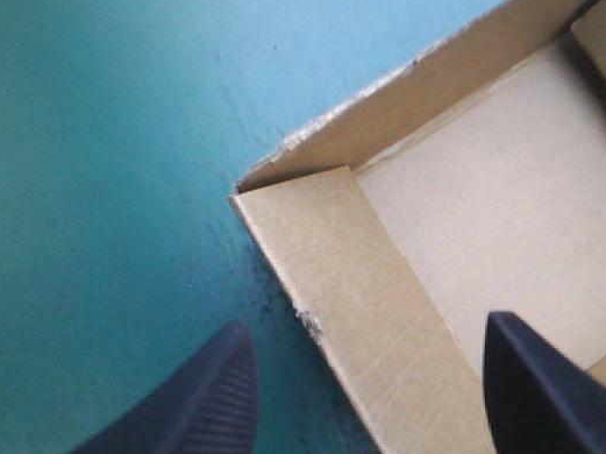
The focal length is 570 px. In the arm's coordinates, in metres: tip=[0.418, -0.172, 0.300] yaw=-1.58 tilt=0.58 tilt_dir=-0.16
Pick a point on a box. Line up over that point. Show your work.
Box: pixel (483, 181)
Where the gripper would land: (331, 339)
Error right in the picture ≈ 0.098 m
Error up in the picture ≈ 0.097 m
Picture right, in the arm's axes = (cos(yaw), sin(yaw)) = (cos(-1.58), sin(-1.58)) = (-0.009, -1.000)
Picture up, in the arm's axes = (-sin(yaw), cos(yaw)) = (1.000, -0.009)
Move = error right × picture right + error up × picture up = 0.098 × (-0.009, -1.000) + 0.097 × (1.000, -0.009) = (0.096, -0.099) m
Target = tip + move = (0.418, -0.172) + (0.096, -0.099) = (0.514, -0.271) m
Distance to move = √(0.096² + (-0.099)²) = 0.138 m
Lined up to begin with (within 0.02 m)? 0.138 ≥ 0.02, so no
